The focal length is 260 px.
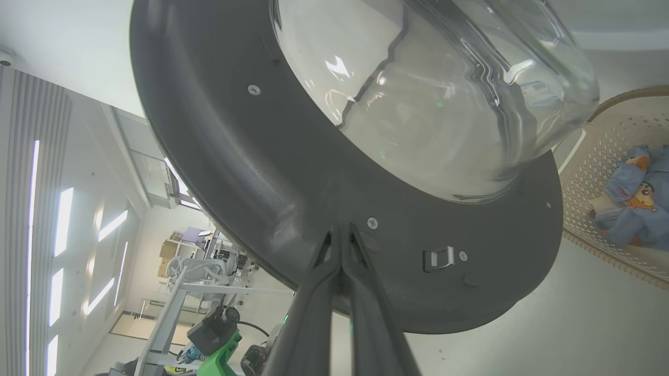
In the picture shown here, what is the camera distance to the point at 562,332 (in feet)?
1.568

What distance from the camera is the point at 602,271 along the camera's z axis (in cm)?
45.2

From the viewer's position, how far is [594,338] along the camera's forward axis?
0.426 meters

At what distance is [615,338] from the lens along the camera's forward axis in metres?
0.398
